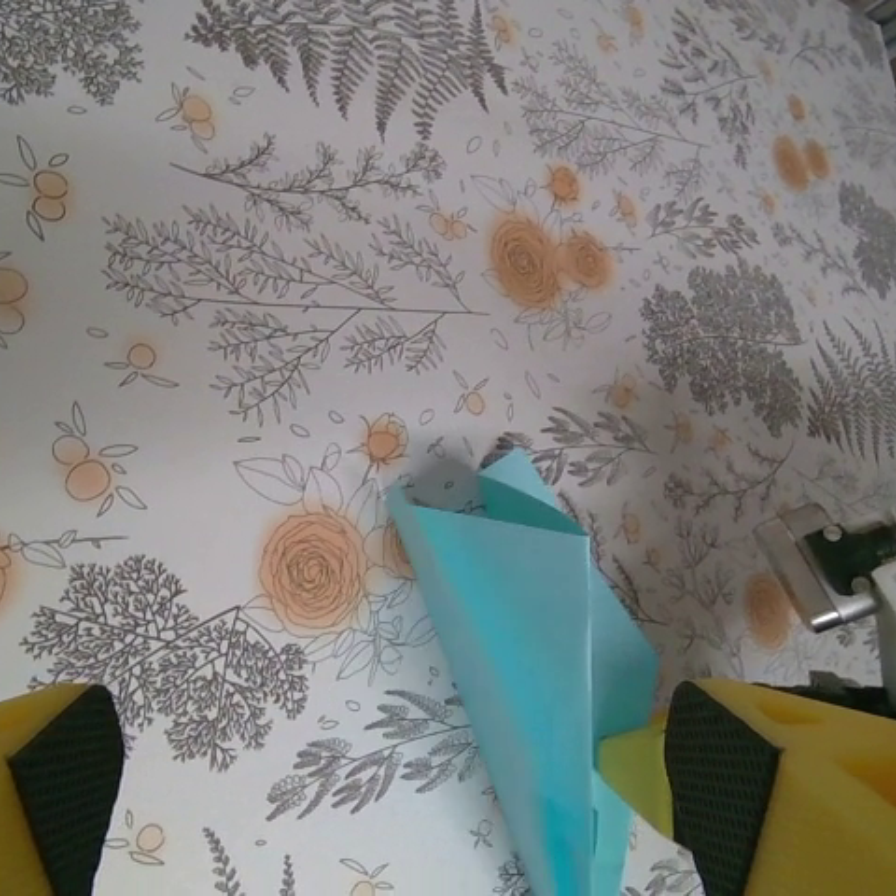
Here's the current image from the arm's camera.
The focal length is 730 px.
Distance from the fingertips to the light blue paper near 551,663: 5.7 inches.
